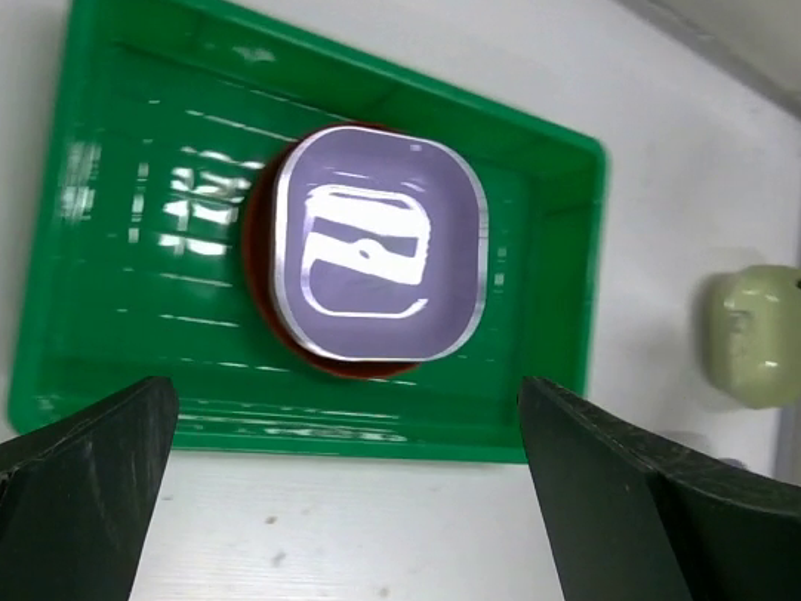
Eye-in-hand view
Query: Is the green plastic bin at (187, 88) positioned to the left or right of the gripper in this frame?
Result: Left
Query: How far is the green plastic bin at (187, 88) in front of your fingers, counting only the gripper's forward direction?
Result: 261 mm
